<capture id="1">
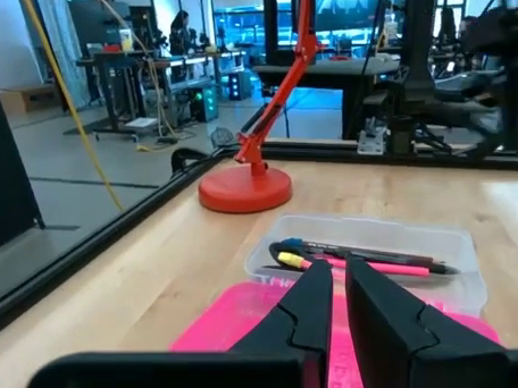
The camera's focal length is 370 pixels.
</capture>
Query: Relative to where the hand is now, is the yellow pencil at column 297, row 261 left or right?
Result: My answer: left.
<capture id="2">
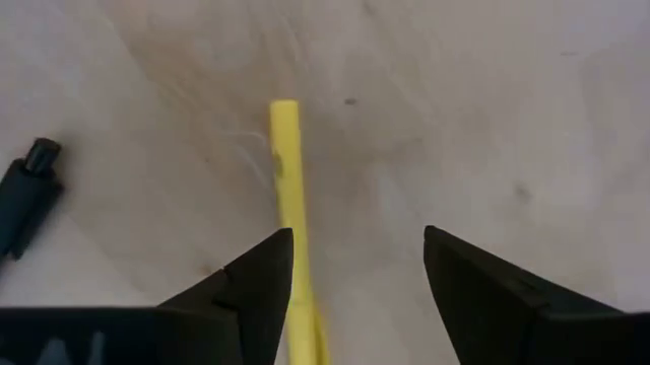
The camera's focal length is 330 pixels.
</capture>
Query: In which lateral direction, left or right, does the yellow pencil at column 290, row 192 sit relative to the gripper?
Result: The yellow pencil at column 290, row 192? left.
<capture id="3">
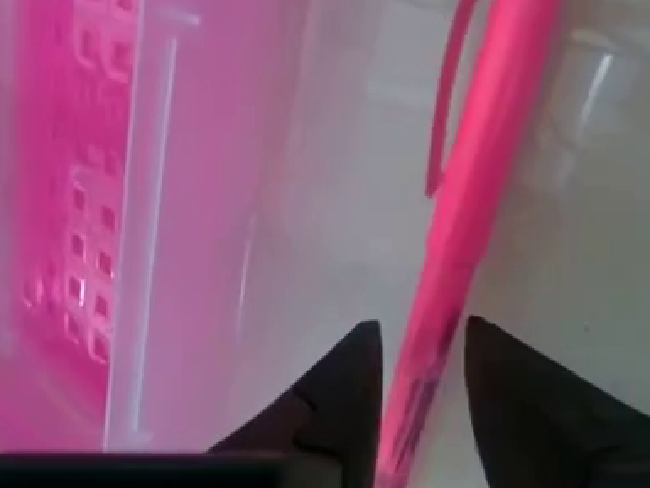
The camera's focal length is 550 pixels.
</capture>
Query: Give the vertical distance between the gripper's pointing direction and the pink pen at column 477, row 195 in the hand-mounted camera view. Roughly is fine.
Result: You need 3 cm up.
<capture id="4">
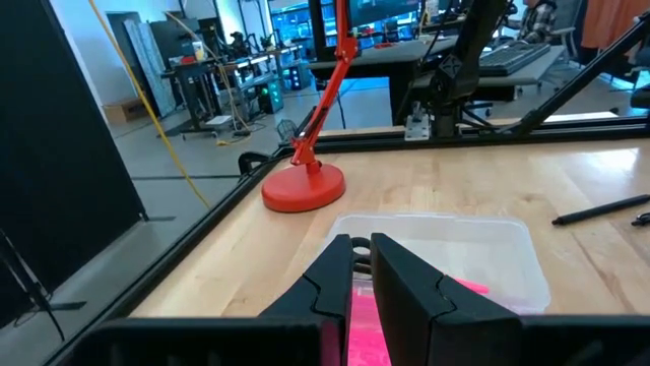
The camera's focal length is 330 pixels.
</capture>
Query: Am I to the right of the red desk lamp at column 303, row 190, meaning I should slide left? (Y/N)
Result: Y
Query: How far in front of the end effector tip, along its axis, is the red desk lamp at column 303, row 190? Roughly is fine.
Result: That'd be 42 cm.
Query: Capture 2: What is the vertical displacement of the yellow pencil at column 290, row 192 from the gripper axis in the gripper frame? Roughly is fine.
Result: Moving 1 cm up aligns it.
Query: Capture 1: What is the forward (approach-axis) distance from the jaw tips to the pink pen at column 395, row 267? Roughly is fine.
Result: Approx. 25 cm.
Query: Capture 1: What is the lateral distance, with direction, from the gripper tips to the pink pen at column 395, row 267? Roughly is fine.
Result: That's 9 cm right.
